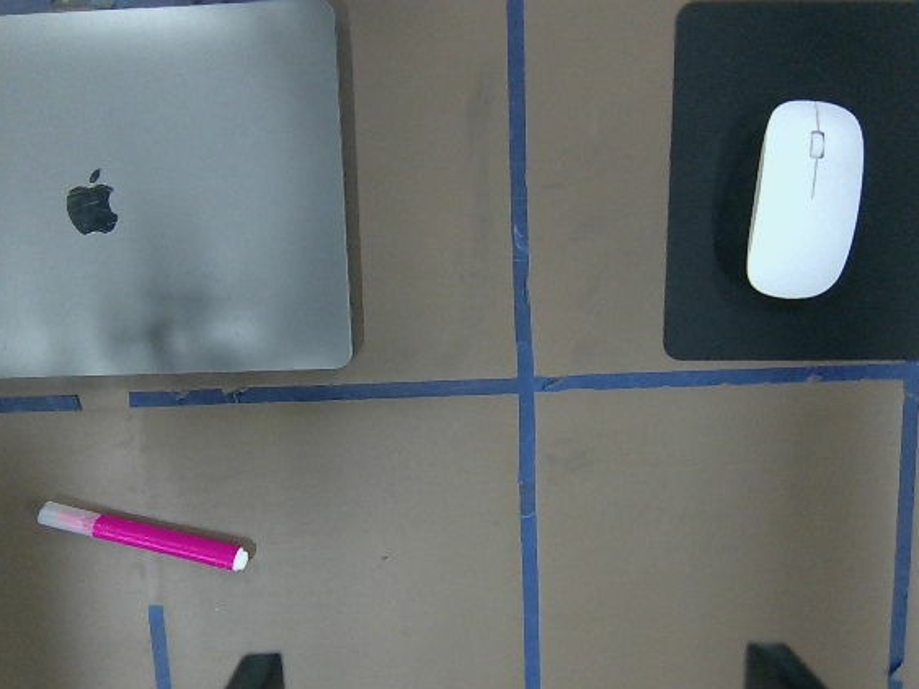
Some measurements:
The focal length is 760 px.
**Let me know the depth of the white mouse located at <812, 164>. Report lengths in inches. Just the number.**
16.7

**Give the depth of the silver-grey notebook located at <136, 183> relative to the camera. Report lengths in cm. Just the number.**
45.3

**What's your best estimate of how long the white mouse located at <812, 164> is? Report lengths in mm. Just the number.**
111

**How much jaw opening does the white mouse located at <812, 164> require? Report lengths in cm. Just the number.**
5.8

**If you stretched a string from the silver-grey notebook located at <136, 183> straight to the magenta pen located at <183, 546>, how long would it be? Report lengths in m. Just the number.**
0.226

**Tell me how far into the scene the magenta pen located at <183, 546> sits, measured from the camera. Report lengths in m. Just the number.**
0.487

